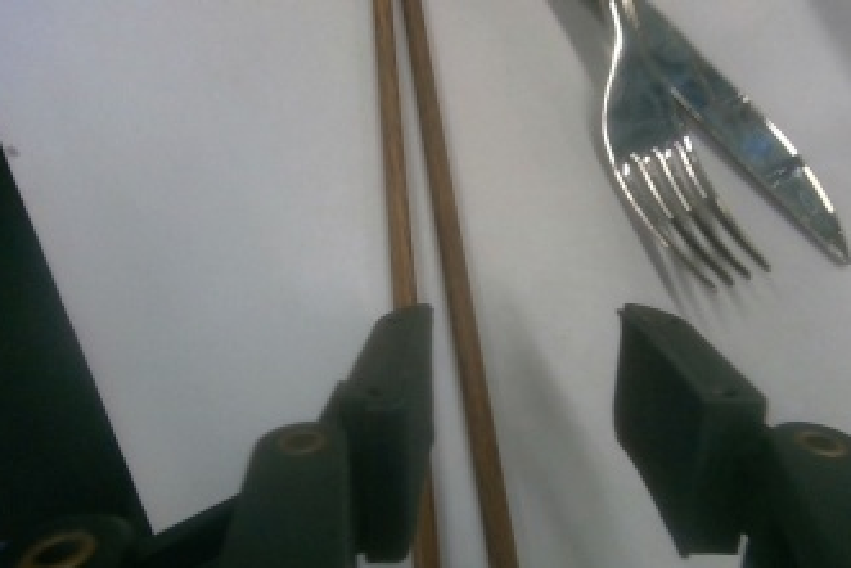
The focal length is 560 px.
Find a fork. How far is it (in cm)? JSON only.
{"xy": [662, 83], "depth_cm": 15.1}
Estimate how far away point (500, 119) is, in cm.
15.1
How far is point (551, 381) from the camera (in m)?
0.139
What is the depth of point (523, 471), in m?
0.135
